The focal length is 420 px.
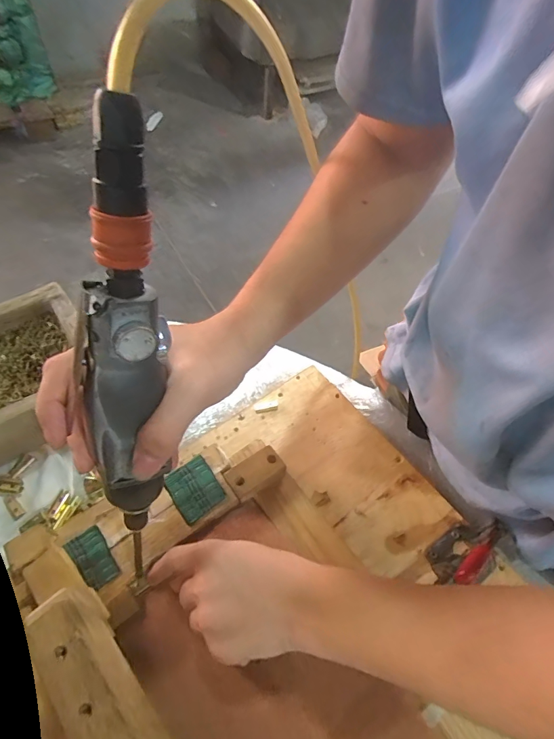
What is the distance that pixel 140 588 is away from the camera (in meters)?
0.385

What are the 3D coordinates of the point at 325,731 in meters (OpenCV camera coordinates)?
(0.036, 0.272, 0.318)

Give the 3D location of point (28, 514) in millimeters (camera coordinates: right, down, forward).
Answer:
(-266, 155, 452)

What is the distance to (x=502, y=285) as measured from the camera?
220 mm

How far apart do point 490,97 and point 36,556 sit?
0.453 meters

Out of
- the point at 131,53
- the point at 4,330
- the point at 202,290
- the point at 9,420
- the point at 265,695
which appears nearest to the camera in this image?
the point at 131,53

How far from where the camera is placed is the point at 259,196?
2.114m

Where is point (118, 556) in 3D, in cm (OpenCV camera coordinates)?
(-14.7, 17.3, 39.1)

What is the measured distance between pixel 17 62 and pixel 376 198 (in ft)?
8.512

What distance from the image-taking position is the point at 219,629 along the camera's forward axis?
30.7 centimetres

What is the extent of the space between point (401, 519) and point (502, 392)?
273 millimetres

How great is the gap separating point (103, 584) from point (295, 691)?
0.187m

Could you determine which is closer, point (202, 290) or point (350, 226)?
point (350, 226)

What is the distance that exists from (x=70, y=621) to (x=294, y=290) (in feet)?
0.921

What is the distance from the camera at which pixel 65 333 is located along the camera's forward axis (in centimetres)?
51.7

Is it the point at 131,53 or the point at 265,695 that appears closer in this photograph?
the point at 131,53

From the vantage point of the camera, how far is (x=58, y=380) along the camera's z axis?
0.826ft

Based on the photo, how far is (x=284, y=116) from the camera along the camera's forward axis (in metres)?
2.472

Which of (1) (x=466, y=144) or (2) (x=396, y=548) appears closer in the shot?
(1) (x=466, y=144)

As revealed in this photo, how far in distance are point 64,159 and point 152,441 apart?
7.984ft

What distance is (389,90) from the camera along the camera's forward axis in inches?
11.10

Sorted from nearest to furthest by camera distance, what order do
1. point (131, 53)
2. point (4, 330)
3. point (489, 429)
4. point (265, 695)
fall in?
point (131, 53)
point (489, 429)
point (265, 695)
point (4, 330)

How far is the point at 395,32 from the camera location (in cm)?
25.0
